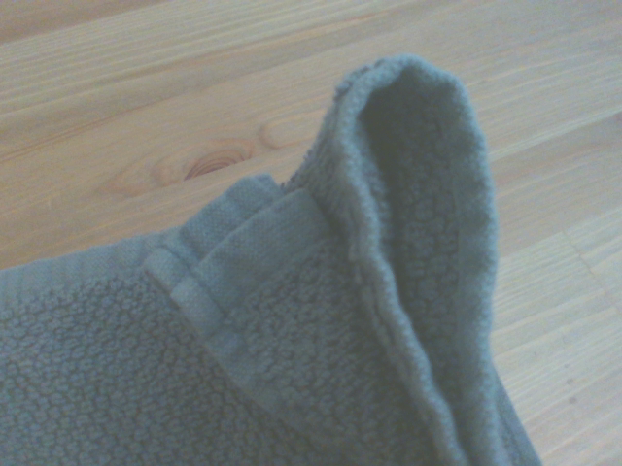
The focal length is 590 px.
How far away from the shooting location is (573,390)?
0.842 feet

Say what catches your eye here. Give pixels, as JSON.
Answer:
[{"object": "fuzzy towel", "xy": [368, 320]}]

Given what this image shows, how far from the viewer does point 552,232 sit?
289 millimetres

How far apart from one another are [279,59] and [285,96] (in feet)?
0.079

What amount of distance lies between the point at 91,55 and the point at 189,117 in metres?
0.060

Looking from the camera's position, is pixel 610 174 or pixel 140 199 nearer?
pixel 140 199

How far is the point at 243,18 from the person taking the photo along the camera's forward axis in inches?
12.64

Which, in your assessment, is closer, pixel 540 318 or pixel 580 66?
pixel 540 318

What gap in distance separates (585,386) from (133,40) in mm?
273

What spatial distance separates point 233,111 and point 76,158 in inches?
3.06

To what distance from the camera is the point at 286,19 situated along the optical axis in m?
0.325

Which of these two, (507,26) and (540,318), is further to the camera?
(507,26)

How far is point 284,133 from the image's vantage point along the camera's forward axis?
29.3 cm

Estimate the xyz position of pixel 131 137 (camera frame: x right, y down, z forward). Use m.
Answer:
(-0.084, -0.049, 0.281)

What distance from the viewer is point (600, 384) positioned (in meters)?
0.259

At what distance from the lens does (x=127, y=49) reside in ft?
0.991

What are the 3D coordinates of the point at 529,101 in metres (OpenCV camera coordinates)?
(0.120, -0.075, 0.322)

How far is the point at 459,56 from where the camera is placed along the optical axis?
1.078ft
